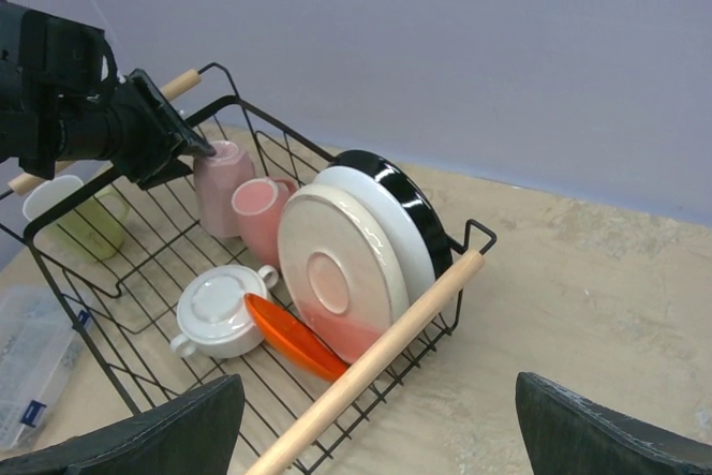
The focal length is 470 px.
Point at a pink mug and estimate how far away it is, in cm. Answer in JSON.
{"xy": [263, 193], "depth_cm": 55.0}
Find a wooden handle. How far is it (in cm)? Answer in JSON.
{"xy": [360, 374], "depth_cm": 33.9}
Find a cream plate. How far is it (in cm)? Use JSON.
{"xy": [342, 273], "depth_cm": 47.4}
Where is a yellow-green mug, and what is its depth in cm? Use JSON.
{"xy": [89, 231], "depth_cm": 62.4}
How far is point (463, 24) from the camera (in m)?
0.53
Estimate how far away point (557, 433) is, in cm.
11.0
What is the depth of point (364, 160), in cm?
46.2
